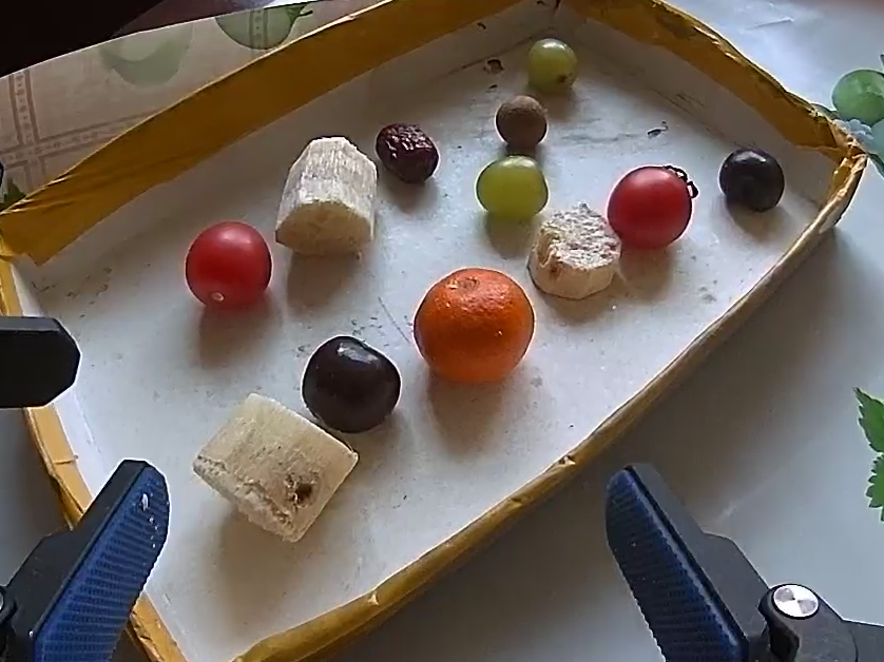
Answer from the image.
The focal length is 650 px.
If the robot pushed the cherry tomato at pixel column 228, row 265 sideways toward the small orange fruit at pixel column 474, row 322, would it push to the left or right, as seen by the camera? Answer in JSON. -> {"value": "right"}
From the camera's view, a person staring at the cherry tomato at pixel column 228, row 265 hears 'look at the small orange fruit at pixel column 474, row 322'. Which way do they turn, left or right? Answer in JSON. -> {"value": "right"}
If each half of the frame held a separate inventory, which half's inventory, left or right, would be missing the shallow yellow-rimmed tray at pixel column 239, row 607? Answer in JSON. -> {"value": "right"}
